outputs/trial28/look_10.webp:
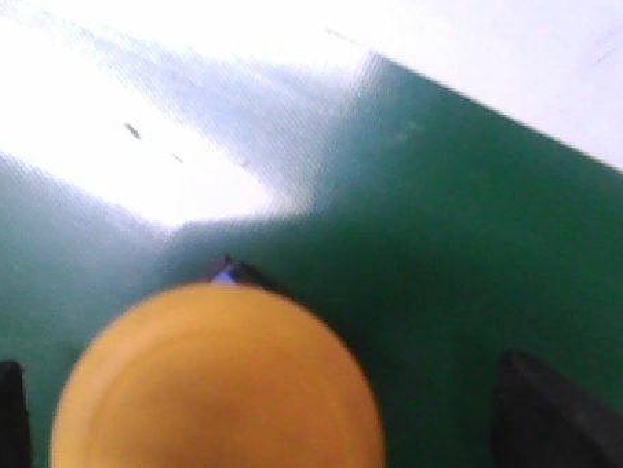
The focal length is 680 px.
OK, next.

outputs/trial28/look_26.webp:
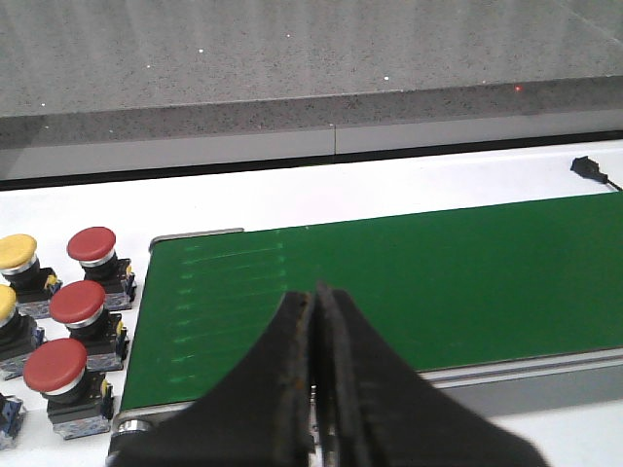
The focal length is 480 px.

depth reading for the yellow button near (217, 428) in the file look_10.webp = 9.1 cm
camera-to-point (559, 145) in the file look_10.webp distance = 15.6 cm
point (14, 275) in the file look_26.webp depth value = 39.4 cm
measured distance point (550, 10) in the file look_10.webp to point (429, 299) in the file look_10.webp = 13.2 cm
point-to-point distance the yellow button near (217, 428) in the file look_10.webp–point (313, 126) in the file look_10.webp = 8.0 cm
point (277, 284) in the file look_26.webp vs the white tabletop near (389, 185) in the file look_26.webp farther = The white tabletop near (389, 185) in the file look_26.webp
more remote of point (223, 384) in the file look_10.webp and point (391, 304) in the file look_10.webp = Point (391, 304) in the file look_10.webp
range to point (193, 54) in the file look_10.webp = 15.0 cm
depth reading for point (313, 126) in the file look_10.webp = 15.2 cm
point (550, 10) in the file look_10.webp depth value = 23.5 cm
